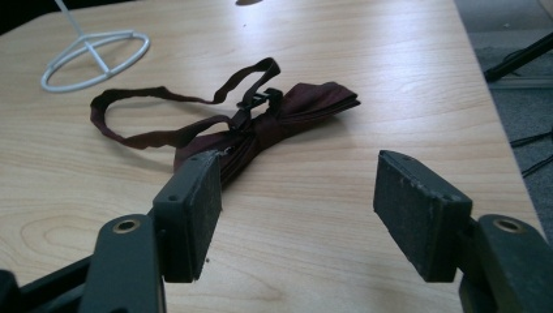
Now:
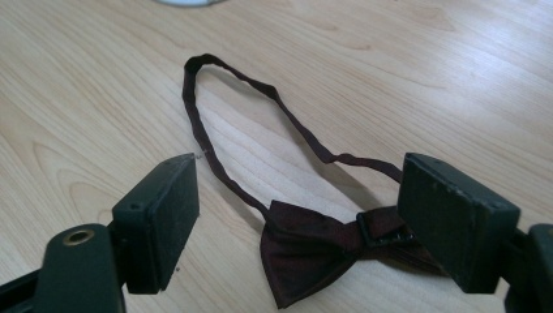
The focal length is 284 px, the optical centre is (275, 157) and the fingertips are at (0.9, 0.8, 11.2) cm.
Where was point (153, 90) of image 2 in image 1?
[69, 135]
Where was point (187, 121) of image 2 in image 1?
[100, 138]
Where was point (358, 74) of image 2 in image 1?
[230, 64]
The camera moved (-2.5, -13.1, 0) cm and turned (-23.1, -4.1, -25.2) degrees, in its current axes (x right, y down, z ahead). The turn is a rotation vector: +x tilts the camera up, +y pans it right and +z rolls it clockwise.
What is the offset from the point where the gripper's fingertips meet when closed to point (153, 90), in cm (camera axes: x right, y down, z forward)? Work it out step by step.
Same point in image 1: (69, 135)
Lens distortion: small
Corrected for the turn = (69, 135) rotated by (23.1, 4.1, 25.2) degrees = (122, -83)
Disparity in y = -83 - 90 = -173 px
Pixels from centre = -83 - 157 = -240 px
Depth = (focal length × move down - pixels from centre × move ahead) / disparity = (284 × (-13.1) - (-240) × 0) / (-173) = (-3720.4 - 0) / (-173) = -3720.4 / (-173) = 21.5 cm
Right of the camera = (x - centre x) × depth / focal length = (153 - 275) × 21.5 / 284 = -9.2 cm
Down from the camera = (y - centre y) × depth / focal length = (90 - 157) × 21.5 / 284 = -5.1 cm
Offset = (right, down, depth) - fingertips = (-9.2, -5.1, 21.5) - (0.9, 0.8, 11.2) = (-10.1, -5.9, 10.3) cm
If I closed now, would that point be between the fingertips? no
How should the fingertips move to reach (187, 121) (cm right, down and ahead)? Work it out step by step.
Same point in image 1: (100, 138)
Lens distortion: small
Corrected for the turn = (100, 138) rotated by (23.1, 4.1, 25.2) degrees = (154, -63)
Disparity in y = -63 - 121 = -184 px
Pixels from centre = -63 - 157 = -220 px
Depth = (focal length × move down - pixels from centre × move ahead) / disparity = (284 × (-13.1) - (-220) × 0) / (-184) = (-3720.4 - 0) / (-184) = -3720.4 / (-184) = 20.2 cm
Right of the camera = (x - centre x) × depth / focal length = (187 - 275) × 20.2 / 284 = -6.3 cm
Down from the camera = (y - centre y) × depth / focal length = (121 - 157) × 20.2 / 284 = -2.6 cm
Offset = (right, down, depth) - fingertips = (-6.3, -2.6, 20.2) - (0.9, 0.8, 11.2) = (-7.2, -3.4, 9.0) cm
If I closed now, would that point be between the fingertips? no
